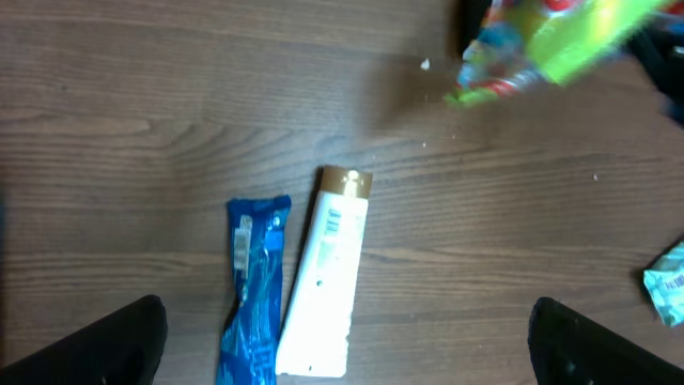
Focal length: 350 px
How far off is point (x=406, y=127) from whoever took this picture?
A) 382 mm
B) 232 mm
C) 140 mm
A

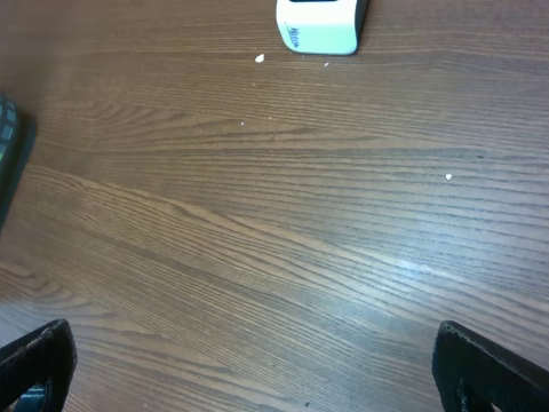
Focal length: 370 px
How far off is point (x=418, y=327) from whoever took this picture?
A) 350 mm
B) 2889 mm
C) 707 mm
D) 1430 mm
A

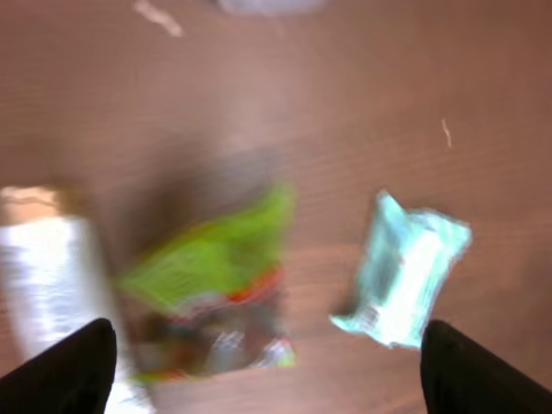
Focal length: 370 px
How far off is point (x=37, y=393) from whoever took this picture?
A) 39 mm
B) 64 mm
B

